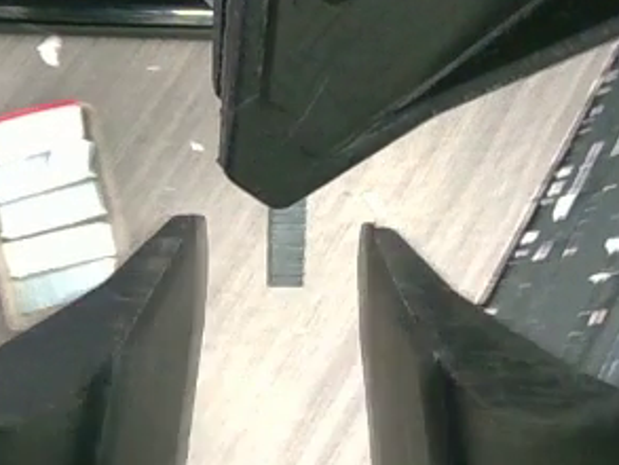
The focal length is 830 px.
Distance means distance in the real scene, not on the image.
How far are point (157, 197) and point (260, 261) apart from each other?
0.147ft

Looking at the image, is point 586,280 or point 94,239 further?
point 586,280

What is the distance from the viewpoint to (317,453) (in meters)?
0.312

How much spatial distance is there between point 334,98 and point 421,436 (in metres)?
0.042

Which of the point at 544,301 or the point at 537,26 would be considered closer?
the point at 537,26

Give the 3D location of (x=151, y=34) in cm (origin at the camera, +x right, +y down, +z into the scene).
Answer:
(-5.9, -7.3, 30.0)

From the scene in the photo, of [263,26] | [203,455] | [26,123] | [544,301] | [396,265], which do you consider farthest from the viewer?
[544,301]

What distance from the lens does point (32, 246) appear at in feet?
0.918

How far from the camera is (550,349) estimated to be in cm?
34.5

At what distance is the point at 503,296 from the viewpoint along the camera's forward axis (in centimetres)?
34.1

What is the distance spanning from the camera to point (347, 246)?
0.322 m

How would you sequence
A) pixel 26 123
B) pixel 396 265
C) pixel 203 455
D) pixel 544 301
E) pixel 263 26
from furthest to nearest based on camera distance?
pixel 544 301 → pixel 203 455 → pixel 26 123 → pixel 396 265 → pixel 263 26

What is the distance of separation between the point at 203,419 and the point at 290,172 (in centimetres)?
20.4

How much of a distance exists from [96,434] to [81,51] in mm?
235

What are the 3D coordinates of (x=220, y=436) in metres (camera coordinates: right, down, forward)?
(-0.032, 0.071, 0.301)

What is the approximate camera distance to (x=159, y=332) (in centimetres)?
11.8

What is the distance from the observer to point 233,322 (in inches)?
12.03

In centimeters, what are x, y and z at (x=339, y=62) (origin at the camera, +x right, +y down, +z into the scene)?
(0.4, -2.1, 10.1)

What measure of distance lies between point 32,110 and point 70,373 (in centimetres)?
21.5

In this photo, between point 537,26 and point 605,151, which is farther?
point 605,151

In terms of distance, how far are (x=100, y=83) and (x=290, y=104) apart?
0.209 m

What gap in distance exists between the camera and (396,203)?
329mm

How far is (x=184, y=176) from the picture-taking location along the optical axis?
0.995 feet
